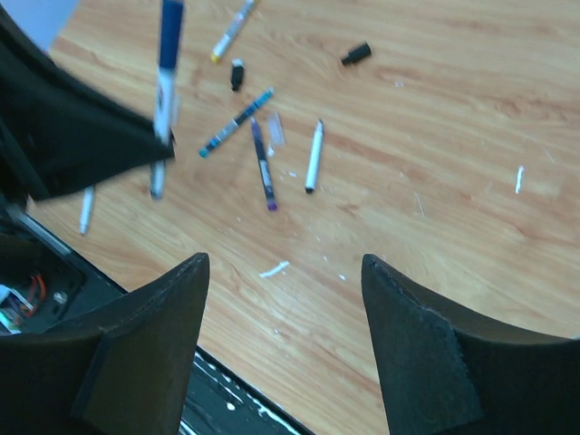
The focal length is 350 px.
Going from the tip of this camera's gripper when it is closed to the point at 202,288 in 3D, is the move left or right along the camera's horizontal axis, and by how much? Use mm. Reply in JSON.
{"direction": "left", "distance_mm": 27}

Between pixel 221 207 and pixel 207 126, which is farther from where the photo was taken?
pixel 207 126

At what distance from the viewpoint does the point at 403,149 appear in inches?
14.31

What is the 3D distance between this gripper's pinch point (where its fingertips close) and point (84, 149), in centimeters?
13.8

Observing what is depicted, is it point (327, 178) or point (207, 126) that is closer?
point (327, 178)

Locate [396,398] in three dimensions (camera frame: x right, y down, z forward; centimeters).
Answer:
(3.2, 5.3, 10.2)

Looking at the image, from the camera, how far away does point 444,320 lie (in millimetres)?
80

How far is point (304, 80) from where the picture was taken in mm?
423

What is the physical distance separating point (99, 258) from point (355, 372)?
33.8 cm

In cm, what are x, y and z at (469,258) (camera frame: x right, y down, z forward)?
(16.6, 3.9, 31.8)

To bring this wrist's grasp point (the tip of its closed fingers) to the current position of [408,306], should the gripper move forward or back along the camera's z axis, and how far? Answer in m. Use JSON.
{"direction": "back", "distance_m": 0.057}

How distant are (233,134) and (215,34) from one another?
0.165 metres

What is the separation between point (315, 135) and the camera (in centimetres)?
39.1

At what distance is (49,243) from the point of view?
47.4cm

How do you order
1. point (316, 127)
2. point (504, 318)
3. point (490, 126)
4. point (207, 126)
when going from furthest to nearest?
point (207, 126), point (316, 127), point (490, 126), point (504, 318)

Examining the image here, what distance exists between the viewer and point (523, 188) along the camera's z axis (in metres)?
0.320

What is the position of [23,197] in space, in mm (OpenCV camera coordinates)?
(-152, -10, 201)

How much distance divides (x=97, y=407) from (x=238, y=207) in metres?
0.343

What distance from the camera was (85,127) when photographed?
0.197 meters

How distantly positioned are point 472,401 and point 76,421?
70 mm

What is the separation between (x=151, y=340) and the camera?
0.283 feet

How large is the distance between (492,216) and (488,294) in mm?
71

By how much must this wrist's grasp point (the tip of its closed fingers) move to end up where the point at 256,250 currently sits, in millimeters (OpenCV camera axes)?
(-28, 19, 234)

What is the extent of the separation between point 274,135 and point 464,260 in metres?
0.241

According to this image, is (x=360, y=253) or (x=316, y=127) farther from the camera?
(x=316, y=127)

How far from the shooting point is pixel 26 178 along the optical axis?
19.4cm

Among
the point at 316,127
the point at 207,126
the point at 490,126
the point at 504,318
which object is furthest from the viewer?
the point at 207,126
